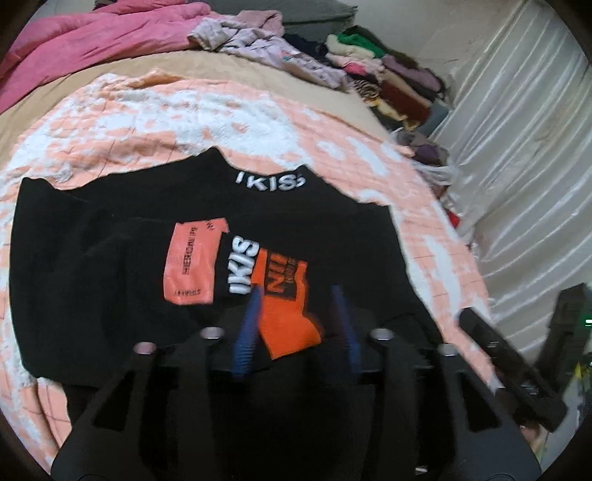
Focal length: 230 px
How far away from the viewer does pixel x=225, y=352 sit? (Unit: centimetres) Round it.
about 7 cm
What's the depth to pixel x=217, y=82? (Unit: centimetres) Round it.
about 40 cm
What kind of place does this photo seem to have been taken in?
It looks like a bedroom, with a bed in front of a pale curtain.
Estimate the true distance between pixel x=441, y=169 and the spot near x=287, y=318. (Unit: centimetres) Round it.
about 156 cm
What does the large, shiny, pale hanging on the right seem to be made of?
Smooth, satiny fabric
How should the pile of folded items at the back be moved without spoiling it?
Support it from underneath and keep it level
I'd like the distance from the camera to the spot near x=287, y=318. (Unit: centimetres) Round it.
about 17 cm
